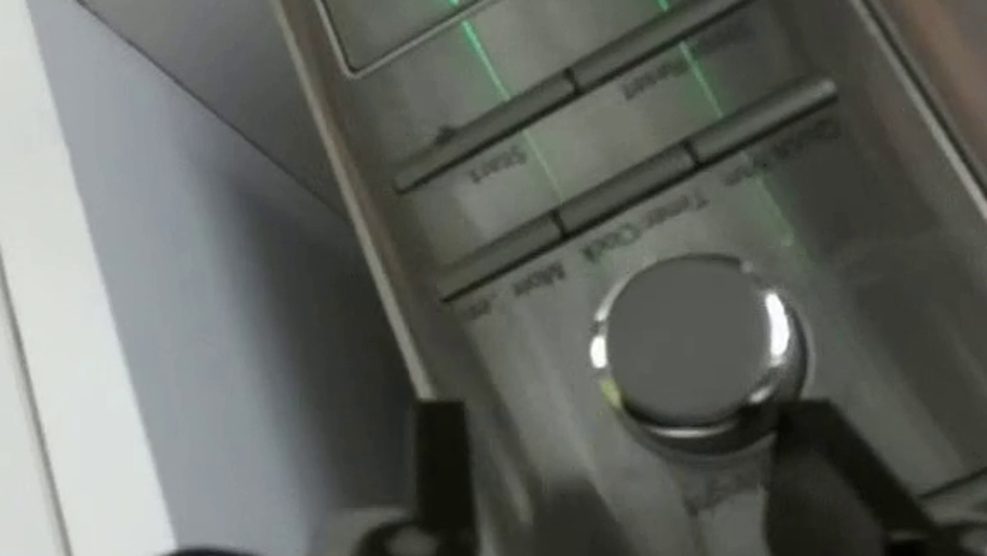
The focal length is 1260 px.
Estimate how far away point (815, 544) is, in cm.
15.0
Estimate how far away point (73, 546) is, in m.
0.21
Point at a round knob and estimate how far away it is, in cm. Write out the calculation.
Position in the image: (698, 353)
Edges: (629, 423), (767, 284)
Apparent size = √((767 − 629)² + (423 − 284)²) = 196 px
True size ≈ 2.7 cm
Depth = focal length × true size ÷ apparent size = 1260 × 2.7 ÷ 196 = 17.4 cm
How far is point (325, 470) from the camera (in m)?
0.28
